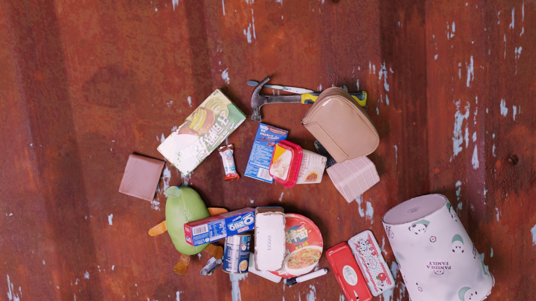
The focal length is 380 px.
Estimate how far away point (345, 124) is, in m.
0.97
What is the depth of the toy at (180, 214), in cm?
108.5
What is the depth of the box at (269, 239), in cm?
104.8
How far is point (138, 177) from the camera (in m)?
1.07
